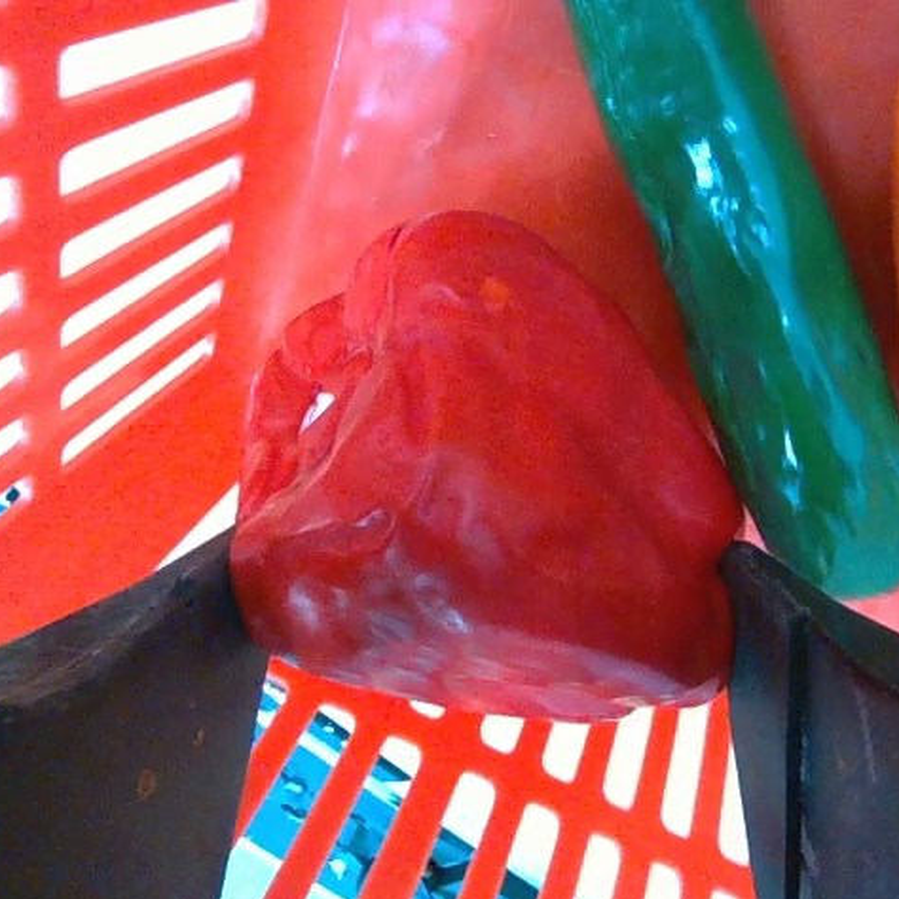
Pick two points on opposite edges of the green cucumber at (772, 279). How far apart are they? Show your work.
Real size ≈ 2.5 cm
Edge pixels: (682, 312), (844, 253)
Size in pixels = √((844 − 682)² + (312 − 253)²) = 172 px
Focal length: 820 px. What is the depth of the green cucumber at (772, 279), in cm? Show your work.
Depth = focal length × real size / size in pixels = 820 × 2.5 / 172 = 11.9 cm
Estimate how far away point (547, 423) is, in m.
0.114
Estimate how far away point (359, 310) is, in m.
0.127
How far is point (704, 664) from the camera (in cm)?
11.9
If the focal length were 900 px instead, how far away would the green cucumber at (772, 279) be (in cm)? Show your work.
Depth = focal length × real size / size in pixels = 900 × 2.5 / 172 = 13.1 cm
